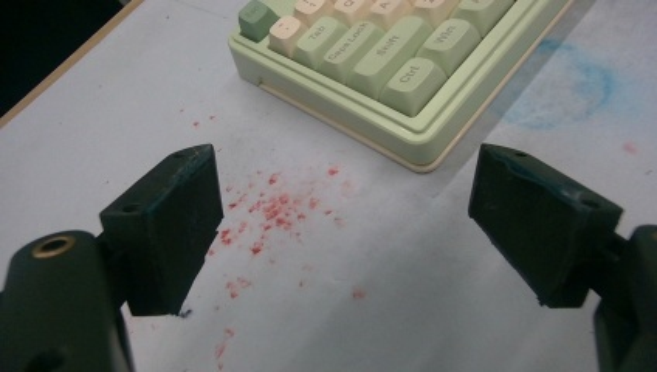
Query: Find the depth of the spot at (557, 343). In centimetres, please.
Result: 9.9
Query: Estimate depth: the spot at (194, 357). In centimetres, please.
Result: 13.8
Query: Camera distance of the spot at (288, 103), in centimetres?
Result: 19.2
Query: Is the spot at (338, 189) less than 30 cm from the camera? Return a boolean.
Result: True
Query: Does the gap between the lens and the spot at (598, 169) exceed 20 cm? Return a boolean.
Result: False
